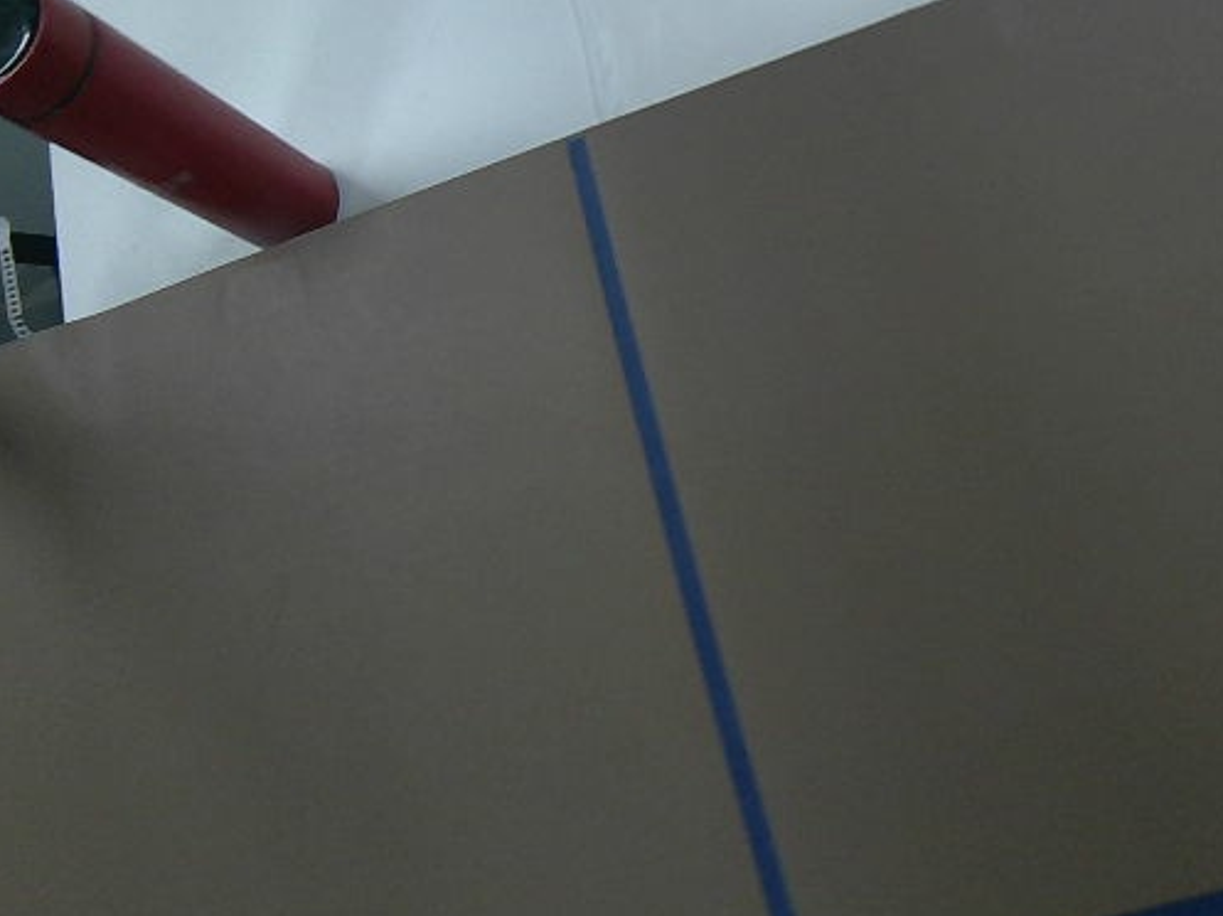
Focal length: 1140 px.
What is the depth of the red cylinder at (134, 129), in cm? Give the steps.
Real span ~ 5.9 cm
Opposite edges: (109, 168), (174, 69)
Span in the image = sqrt((174 - 109)**2 + (168 - 69)**2) = 118 px
Depth = focal length * real span / span in the image = 1140 * 5.9 / 118 = 57.0 cm
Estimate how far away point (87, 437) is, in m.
0.58
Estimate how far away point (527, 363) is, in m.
0.54
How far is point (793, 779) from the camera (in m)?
0.47
